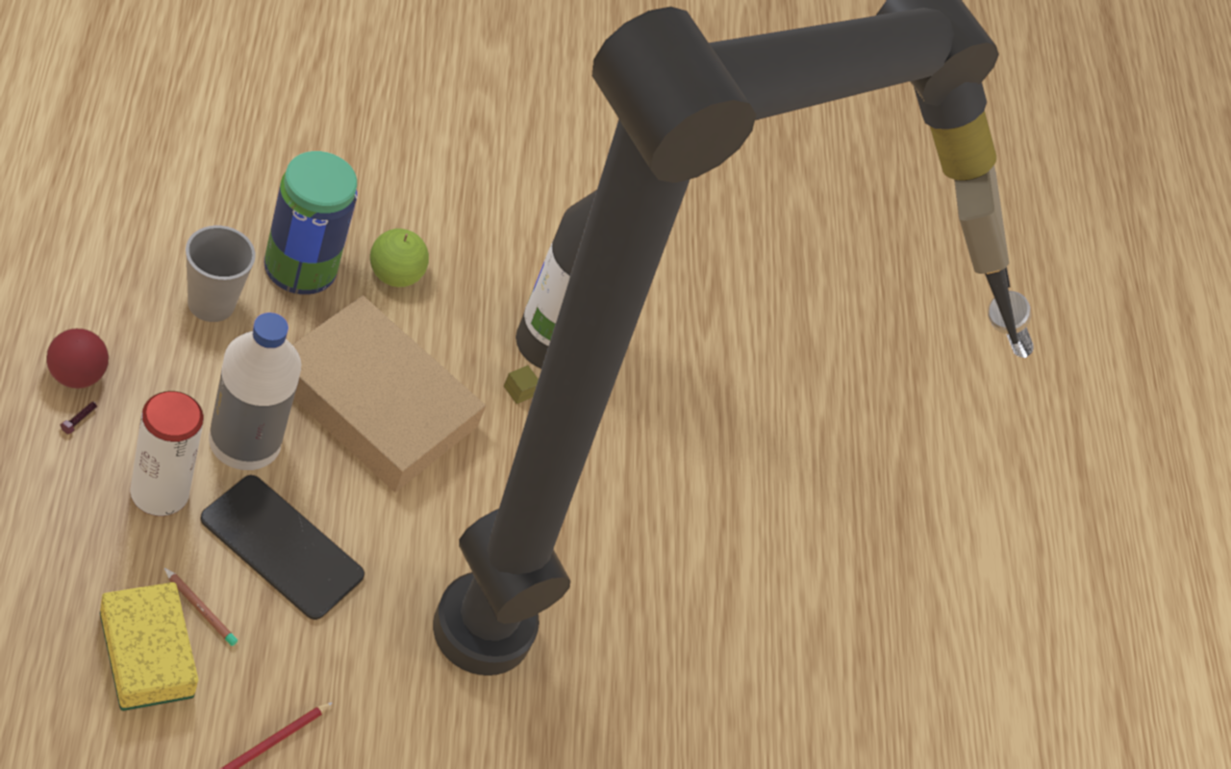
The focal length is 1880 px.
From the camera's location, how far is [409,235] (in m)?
1.928

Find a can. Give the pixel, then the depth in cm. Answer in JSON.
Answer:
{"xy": [166, 453], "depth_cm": 163.8}

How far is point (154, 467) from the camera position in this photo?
5.441 feet

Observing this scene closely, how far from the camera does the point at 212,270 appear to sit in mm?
1871

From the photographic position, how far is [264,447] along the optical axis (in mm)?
1756

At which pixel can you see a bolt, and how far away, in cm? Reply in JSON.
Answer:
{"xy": [77, 418], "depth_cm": 174.9}

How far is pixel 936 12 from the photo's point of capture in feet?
4.928

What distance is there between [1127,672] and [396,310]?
838 millimetres

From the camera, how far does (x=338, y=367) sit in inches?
71.95

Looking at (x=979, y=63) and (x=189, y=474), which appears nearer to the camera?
(x=979, y=63)

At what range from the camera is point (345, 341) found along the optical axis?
1.848 m

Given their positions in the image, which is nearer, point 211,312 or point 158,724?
point 158,724

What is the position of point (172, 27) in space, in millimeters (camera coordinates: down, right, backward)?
(-393, -487, -2074)

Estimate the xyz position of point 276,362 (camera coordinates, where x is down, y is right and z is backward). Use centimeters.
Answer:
(-1.9, -30.1, -167.2)

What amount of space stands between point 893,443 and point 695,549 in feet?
0.933

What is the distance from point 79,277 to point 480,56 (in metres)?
0.568

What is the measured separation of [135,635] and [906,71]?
0.800 metres

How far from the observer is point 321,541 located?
1749 mm

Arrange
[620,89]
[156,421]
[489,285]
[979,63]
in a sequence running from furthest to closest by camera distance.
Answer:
[489,285] → [156,421] → [979,63] → [620,89]
